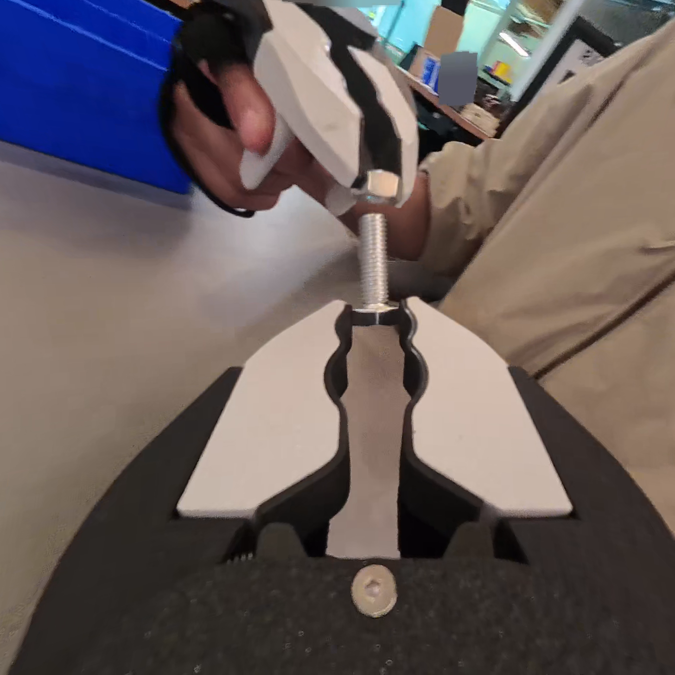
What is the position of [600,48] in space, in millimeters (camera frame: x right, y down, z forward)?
(506, -551, 642)

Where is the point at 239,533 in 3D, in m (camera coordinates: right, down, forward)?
(-0.015, 0.031, 0.063)

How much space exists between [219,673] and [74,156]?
40.2cm

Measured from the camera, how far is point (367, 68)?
0.515ft

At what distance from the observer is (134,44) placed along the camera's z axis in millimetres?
439

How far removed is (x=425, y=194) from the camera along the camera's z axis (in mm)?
389

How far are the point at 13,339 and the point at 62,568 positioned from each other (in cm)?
19.9

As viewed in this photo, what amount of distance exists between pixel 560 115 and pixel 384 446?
13.76 inches

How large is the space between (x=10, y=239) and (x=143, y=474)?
0.262 m

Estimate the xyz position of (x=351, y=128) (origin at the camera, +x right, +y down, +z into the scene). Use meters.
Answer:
(0.006, -0.068, 0.119)

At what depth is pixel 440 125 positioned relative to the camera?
2010mm

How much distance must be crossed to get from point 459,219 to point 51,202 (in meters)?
0.353

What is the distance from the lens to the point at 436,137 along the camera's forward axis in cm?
235.5

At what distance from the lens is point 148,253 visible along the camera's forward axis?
30.1cm

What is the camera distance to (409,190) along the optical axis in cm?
13.3

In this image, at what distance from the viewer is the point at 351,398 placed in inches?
11.06

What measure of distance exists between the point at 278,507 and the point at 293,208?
17.46 inches

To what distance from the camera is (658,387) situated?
0.230 meters
